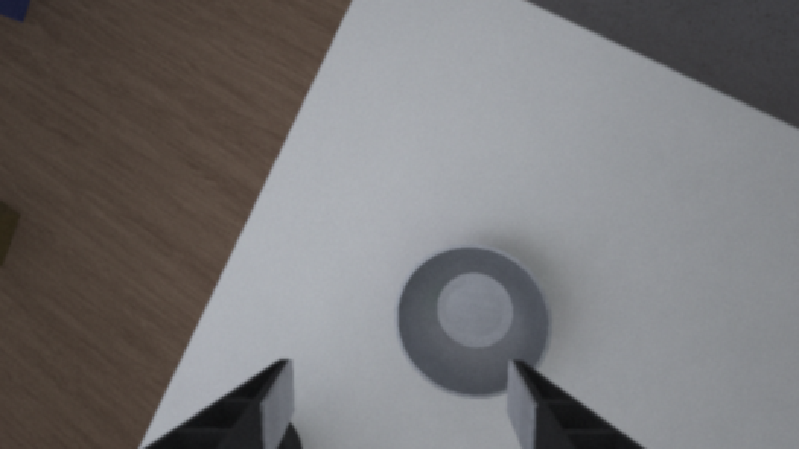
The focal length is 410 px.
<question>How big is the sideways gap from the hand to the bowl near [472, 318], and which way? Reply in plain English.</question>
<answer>For the fingers to line up with the bowl, the hand should shift 56 millimetres to the right.</answer>
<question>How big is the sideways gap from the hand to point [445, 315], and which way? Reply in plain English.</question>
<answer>For the fingers to line up with point [445, 315], the hand should shift 33 millimetres to the right.</answer>
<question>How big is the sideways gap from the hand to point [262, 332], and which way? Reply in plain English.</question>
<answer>For the fingers to line up with point [262, 332], the hand should shift 142 millimetres to the left.</answer>
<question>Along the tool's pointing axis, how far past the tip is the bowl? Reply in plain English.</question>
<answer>The forward distance from the fingertips along the tool axis to the bowl is 209 millimetres.</answer>
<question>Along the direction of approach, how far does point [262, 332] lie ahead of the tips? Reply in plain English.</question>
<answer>Only counting the approach direction, point [262, 332] is forward of the fingertip plane by 262 millimetres.</answer>
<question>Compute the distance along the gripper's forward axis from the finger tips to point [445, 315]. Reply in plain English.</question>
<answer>The approach depth from the fingertips to point [445, 315] is about 215 millimetres.</answer>
